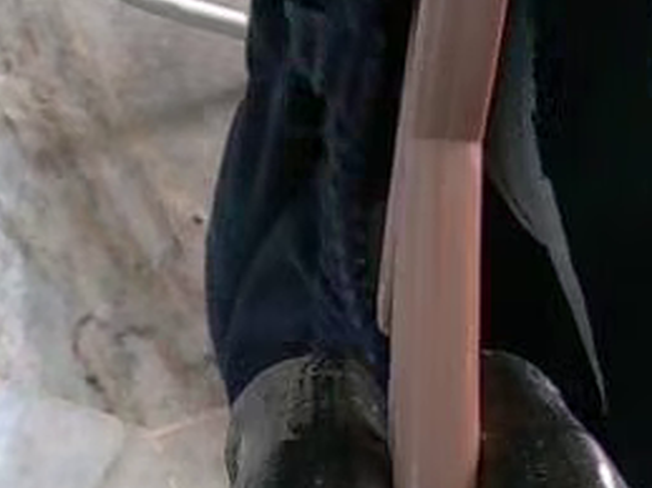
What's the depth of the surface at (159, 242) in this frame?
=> 894 millimeters
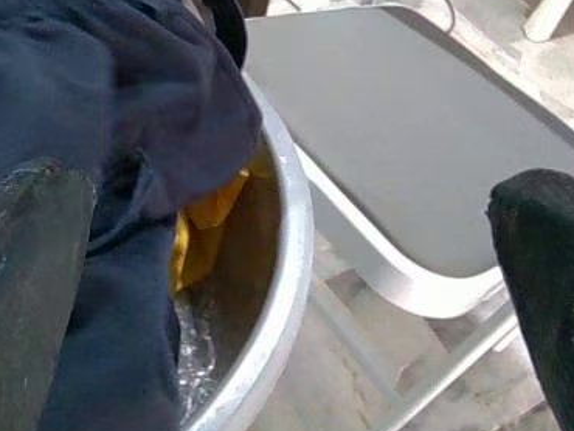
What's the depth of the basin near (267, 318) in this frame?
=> 220 millimeters
